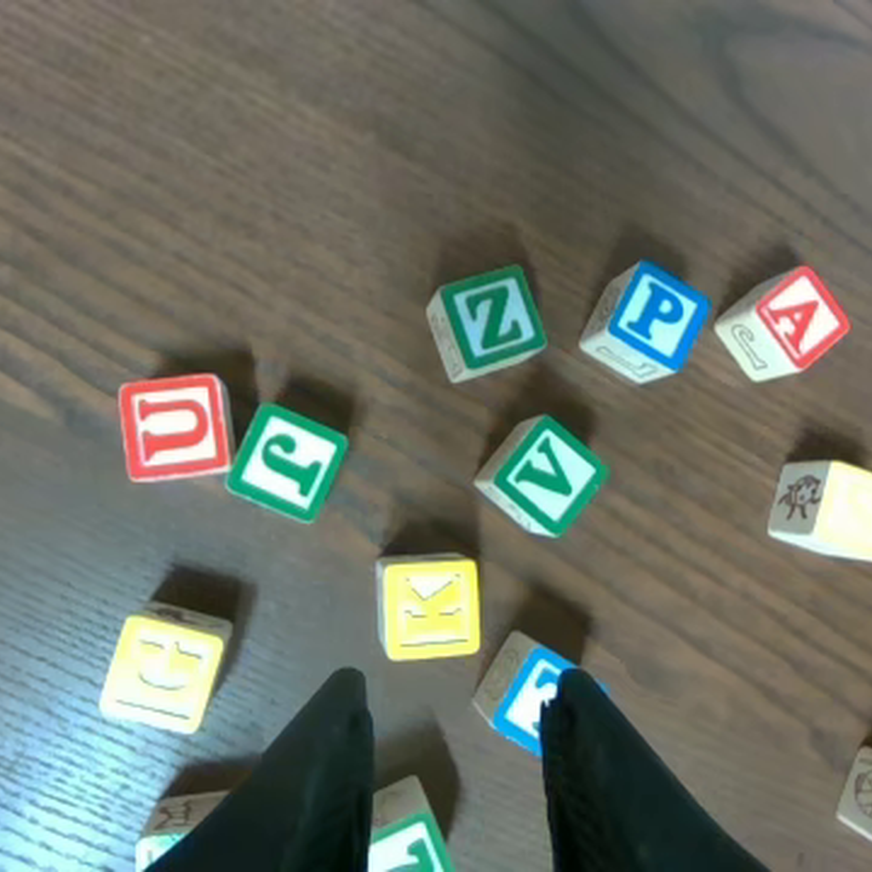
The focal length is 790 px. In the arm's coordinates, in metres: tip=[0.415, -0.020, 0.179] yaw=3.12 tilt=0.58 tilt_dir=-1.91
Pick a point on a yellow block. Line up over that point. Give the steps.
Yellow block: pixel (427, 584)
Going straight down, the gripper lands at: (340, 580)
Gap right in the picture ≈ 0.025 m
Gap up in the picture ≈ 0.001 m
Picture right, in the arm's axes = (cos(yaw), sin(yaw)) = (cos(3.12), sin(3.12)) = (-1.000, 0.022)
Picture up, in the arm's axes = (-sin(yaw), cos(yaw)) = (-0.022, -1.000)
Move = gap right × picture right + gap up × picture up = 0.025 × (-1.000, 0.022) + 0.001 × (-0.022, -1.000) = (-0.025, 0.000) m
New position = tip + move = (0.415, -0.020) + (-0.025, 0.000) = (0.390, -0.020) m
Length of the move = √((-0.025)² + 0.000²) = 0.025 m
Lined up already (within 0.02 m)? 0.025 ≥ 0.02, so no
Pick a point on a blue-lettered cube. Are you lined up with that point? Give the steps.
Blue-lettered cube: pixel (652, 311)
Going straight down, the gripper lands at: (340, 580)
Gap right in the picture ≈ 0.102 m
Gap up in the picture ≈ 0.093 m
Picture right, in the arm's axes = (cos(yaw), sin(yaw)) = (cos(3.12), sin(3.12)) = (-1.000, 0.022)
Picture up, in the arm's axes = (-sin(yaw), cos(yaw)) = (-0.022, -1.000)
Move = gap right × picture right + gap up × picture up = 0.102 × (-1.000, 0.022) + 0.093 × (-0.022, -1.000) = (-0.104, -0.091) m
New position = tip + move = (0.415, -0.020) + (-0.104, -0.091) = (0.311, -0.111) m
Length of the move = √((-0.104)² + (-0.091)²) = 0.138 m
Lined up (within 0.02 m)? 0.138 ≥ 0.02, so no
